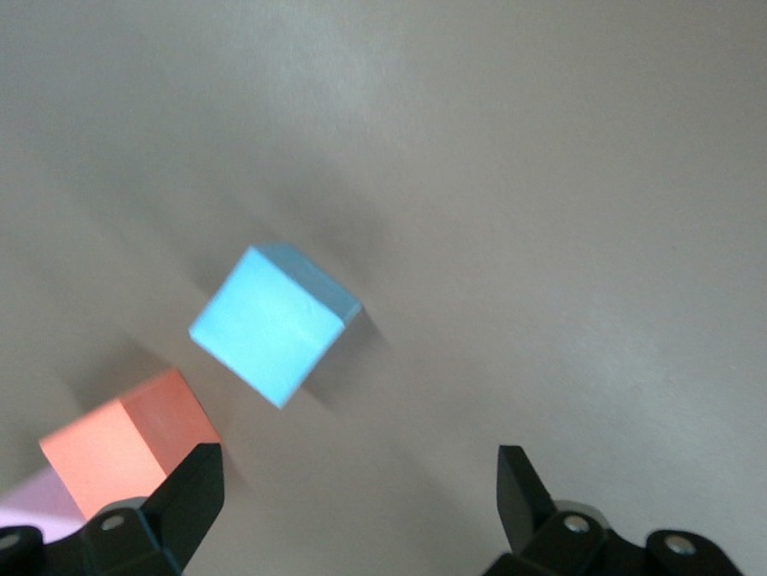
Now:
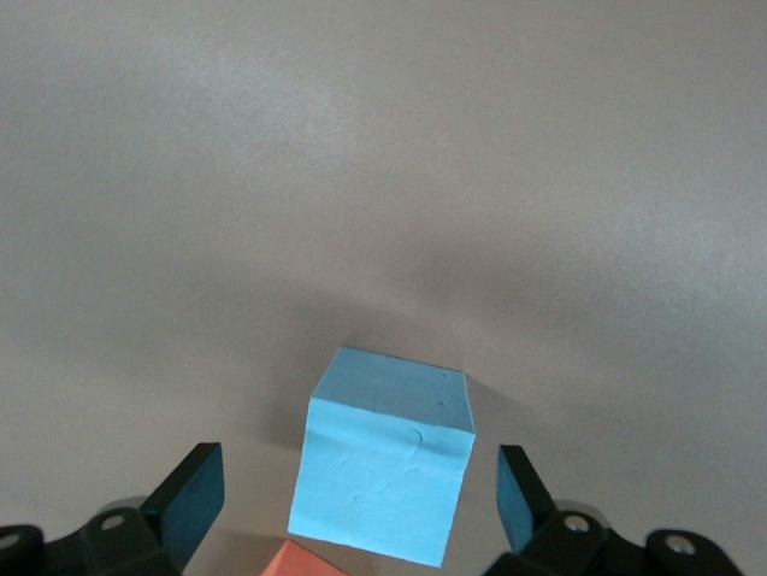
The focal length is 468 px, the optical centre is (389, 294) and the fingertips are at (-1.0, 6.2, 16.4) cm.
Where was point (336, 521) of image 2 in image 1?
[225, 341]
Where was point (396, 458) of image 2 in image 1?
[287, 317]
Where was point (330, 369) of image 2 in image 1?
[271, 248]
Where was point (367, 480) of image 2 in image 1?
[261, 322]
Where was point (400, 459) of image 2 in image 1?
[289, 319]
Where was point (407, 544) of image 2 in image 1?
[266, 382]
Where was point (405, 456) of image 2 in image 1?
[293, 318]
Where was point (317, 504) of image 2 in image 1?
[217, 323]
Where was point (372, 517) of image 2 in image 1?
[251, 351]
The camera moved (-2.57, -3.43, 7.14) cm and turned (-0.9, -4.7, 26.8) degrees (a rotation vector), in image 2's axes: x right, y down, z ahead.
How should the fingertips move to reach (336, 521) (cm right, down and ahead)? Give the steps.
Match in image 1: (225, 341)
Lens distortion: small
Without the rotation = (225, 341) rotated by (0.9, 4.7, -26.8) degrees = (302, 391)
Parallax in y = 391 - 521 = -130 px
Pixels from centre = 391 - 294 = 97 px
Depth = (focal length * move down - pixels from centre * move ahead) / parallax = (468 * (-3.43) - 97 * 7.14) / (-130) = (-1605.24 - 692.58) / (-130) = -2297.82 / (-130) = 17.7 cm
Right of the camera = (x - centre x) * depth / focal length = (336 - 389) * 17.7 / 468 = -2.0 cm
Down from the camera = (y - centre y) * depth / focal length = (521 - 294) * 17.7 / 468 = 8.6 cm
Offset = (right, down, depth) - fingertips = (-2.0, 8.6, 17.7) - (-1.0, 6.2, 16.4) = (-1.0, 2.4, 1.3) cm
Between the fingers? no
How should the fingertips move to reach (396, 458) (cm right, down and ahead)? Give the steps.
Match in image 1: (287, 317)
Lens distortion: small
Without the rotation = (287, 317) rotated by (0.9, 4.7, -26.8) degrees = (345, 344)
Parallax in y = 344 - 458 = -114 px
Pixels from centre = 344 - 294 = 50 px
Depth = (focal length * move down - pixels from centre * move ahead) / parallax = (468 * (-3.43) - 50 * 7.14) / (-114) = (-1605.24 - 357) / (-114) = -1962.24 / (-114) = 17.2 cm
Right of the camera = (x - centre x) * depth / focal length = (396 - 389) * 17.2 / 468 = 0.3 cm
Down from the camera = (y - centre y) * depth / focal length = (458 - 294) * 17.2 / 468 = 6.0 cm
Offset = (right, down, depth) - fingertips = (0.3, 6.0, 17.2) - (-1.0, 6.2, 16.4) = (1.3, -0.2, 0.8) cm
Between the fingers? maybe
